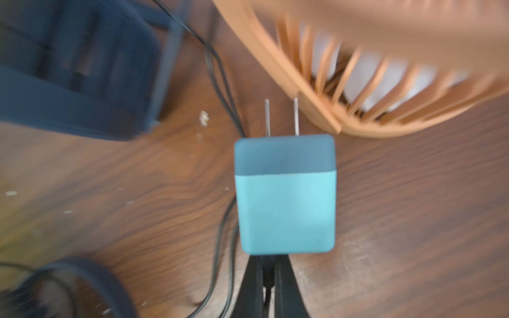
1. sideways and vertical correction to aim the gripper at the navy desk fan at pixel column 87, row 67?
Correction is 3 in left and 3 in up.
2. With 0.6 in more along my pointing direction, would I still be short of the navy desk fan at pixel column 87, row 67? (Y/N)
Y.
